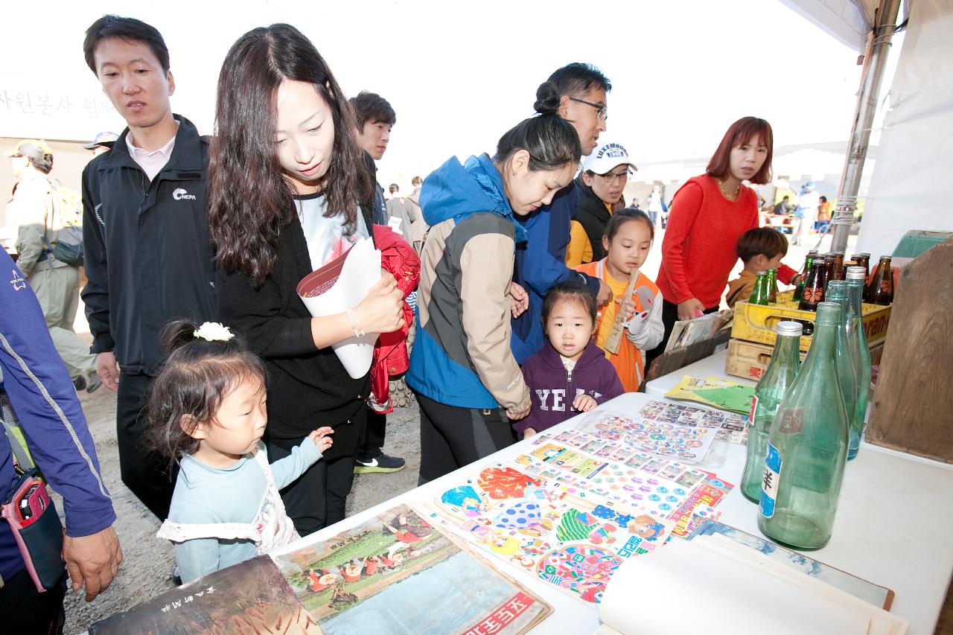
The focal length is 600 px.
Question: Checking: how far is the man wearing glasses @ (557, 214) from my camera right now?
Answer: 1.655m

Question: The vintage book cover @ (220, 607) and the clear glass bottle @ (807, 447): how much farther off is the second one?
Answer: 0.182m

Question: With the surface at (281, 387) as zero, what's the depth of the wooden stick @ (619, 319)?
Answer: 0.680m

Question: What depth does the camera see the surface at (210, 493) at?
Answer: 0.994m

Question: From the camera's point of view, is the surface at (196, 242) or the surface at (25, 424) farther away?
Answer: The surface at (196, 242)

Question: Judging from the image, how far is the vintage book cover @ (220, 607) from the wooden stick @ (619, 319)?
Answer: 1.365m

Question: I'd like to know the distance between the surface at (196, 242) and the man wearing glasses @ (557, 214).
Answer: 0.913m

